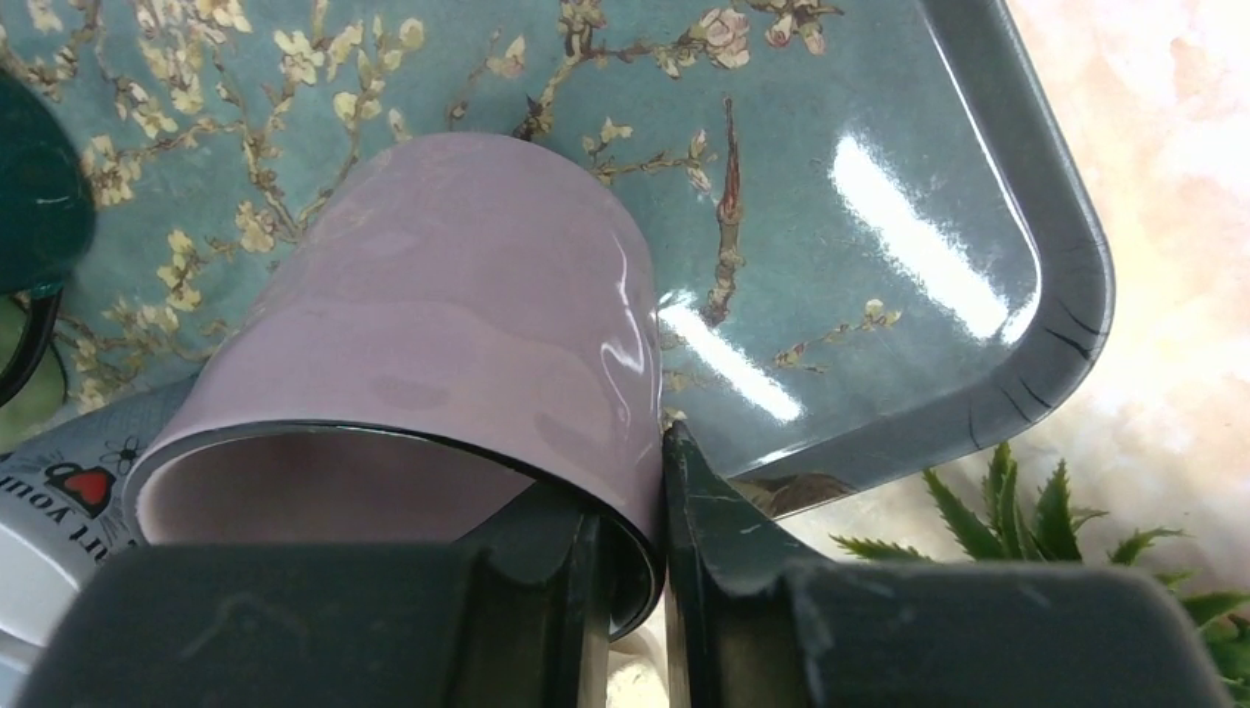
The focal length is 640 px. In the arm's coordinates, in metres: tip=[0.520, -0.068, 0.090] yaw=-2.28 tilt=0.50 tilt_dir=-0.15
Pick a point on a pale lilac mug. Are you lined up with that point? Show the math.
Pale lilac mug: pixel (442, 310)
Where the gripper would land: (688, 336)
Error right in the picture ≈ -0.019 m
Error up in the picture ≈ 0.045 m
Picture right, in the arm's axes = (cos(yaw), sin(yaw)) = (cos(-2.28), sin(-2.28)) = (-0.651, -0.759)
Picture up, in the arm's axes = (-sin(yaw), cos(yaw)) = (0.759, -0.651)
Move = error right * picture right + error up * picture up = -0.019 * (-0.651, -0.759) + 0.045 * (0.759, -0.651) = (0.047, -0.015) m
Target = tip + move = (0.520, -0.068) + (0.047, -0.015) = (0.567, -0.083) m
Length of the move = sqrt(0.047^2 + (-0.015)^2) = 0.049 m
Lined up (within 0.02 m)? 0.049 >= 0.02, so no
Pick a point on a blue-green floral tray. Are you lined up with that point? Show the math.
Blue-green floral tray: pixel (1032, 221)
Where the gripper would land: (688, 336)
Error right in the picture ≈ 0.088 m
Error up in the picture ≈ 0.043 m
Picture right, in the arm's axes = (cos(yaw), sin(yaw)) = (cos(-2.28), sin(-2.28)) = (-0.651, -0.759)
Picture up, in the arm's axes = (-sin(yaw), cos(yaw)) = (0.759, -0.651)
Move = error right * picture right + error up * picture up = 0.088 * (-0.651, -0.759) + 0.043 * (0.759, -0.651) = (-0.025, -0.095) m
Target = tip + move = (0.520, -0.068) + (-0.025, -0.095) = (0.495, -0.163) m
Length of the move = sqrt((-0.025)^2 + (-0.095)^2) = 0.098 m
Lined up (within 0.02 m)? 0.098 >= 0.02, so no
